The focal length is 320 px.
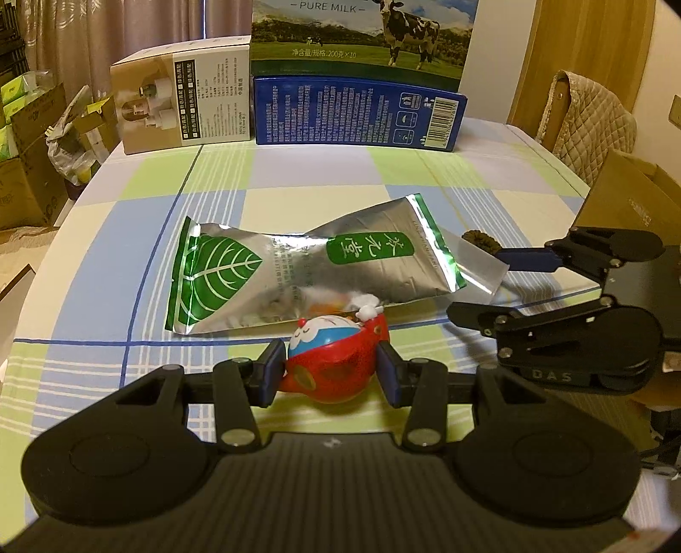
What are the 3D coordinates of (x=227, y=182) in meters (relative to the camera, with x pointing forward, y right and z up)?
(0.313, -0.109, 0.092)

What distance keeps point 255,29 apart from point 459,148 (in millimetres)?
338

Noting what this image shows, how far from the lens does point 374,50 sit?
1.017 ft

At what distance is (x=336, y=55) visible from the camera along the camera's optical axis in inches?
12.23

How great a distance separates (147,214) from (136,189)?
0.185ft

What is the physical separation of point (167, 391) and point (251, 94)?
14.48 inches

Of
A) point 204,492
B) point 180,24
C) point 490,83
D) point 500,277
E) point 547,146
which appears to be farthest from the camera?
point 180,24

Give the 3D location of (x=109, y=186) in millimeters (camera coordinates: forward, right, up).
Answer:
(296, -260, 97)

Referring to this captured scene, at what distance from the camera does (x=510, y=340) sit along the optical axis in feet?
0.490

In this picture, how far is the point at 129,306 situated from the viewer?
0.198m

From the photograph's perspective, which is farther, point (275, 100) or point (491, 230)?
point (275, 100)

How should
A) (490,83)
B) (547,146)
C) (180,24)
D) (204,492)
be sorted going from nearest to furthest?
1. (204,492)
2. (547,146)
3. (490,83)
4. (180,24)

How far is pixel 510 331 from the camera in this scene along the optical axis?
0.493 ft

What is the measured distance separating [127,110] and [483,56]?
0.823 metres

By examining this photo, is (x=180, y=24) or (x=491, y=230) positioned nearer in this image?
(x=491, y=230)

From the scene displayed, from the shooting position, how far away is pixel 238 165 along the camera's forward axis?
33.9 centimetres

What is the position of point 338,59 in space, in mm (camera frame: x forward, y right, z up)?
(315, 8, 247)

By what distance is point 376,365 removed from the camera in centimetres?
14.3

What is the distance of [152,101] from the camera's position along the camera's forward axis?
1.009ft

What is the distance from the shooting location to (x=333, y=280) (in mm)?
186

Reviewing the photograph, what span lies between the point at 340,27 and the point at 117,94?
11.13 inches

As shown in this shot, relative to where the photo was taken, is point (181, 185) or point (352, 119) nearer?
point (181, 185)

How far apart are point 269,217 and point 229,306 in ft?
0.388
